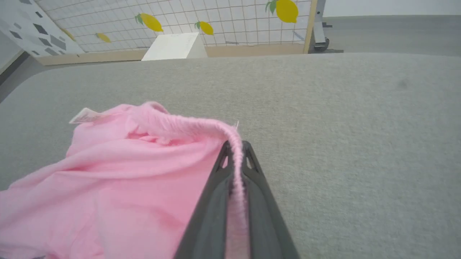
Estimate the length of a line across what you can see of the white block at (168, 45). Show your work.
True size ~ 24.3 cm
Edges: (149, 47), (203, 44)
Size in the image = sqrt((203 - 149)**2 + (47 - 44)**2) = 54 px
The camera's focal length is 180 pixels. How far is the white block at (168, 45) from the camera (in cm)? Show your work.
Depth = focal length * true size / size in the image = 180 * 24.3 / 54 = 81.0 cm
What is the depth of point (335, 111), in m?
0.216
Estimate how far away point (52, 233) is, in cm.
16.7
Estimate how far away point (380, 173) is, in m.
0.170
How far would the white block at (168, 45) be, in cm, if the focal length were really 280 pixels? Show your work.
Depth = focal length * true size / size in the image = 280 * 24.3 / 54 = 126.0 cm
